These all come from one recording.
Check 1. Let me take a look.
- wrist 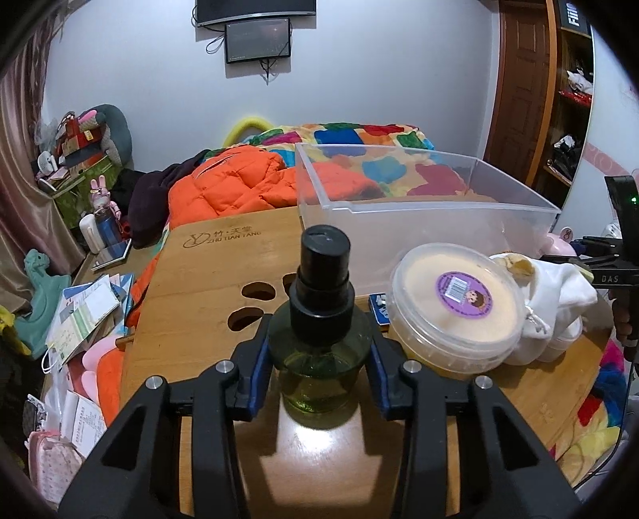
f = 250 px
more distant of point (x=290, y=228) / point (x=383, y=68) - point (x=383, y=68)
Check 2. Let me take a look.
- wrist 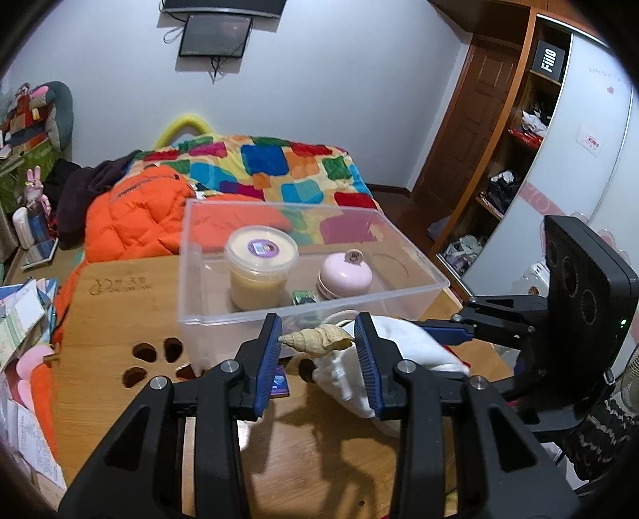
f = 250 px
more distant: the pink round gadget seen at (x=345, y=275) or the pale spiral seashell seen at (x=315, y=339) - the pink round gadget
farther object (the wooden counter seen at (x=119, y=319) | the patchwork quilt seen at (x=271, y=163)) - the patchwork quilt
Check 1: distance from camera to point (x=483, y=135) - 182.3 cm
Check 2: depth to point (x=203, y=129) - 130.3 cm
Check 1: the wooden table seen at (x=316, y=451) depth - 9.3 cm
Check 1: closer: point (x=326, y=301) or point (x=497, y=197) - point (x=326, y=301)
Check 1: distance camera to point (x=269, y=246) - 22.4 cm
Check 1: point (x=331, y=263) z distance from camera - 6.5 cm
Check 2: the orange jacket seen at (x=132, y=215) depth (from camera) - 29.2 cm
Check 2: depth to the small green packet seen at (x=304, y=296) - 25.3 cm
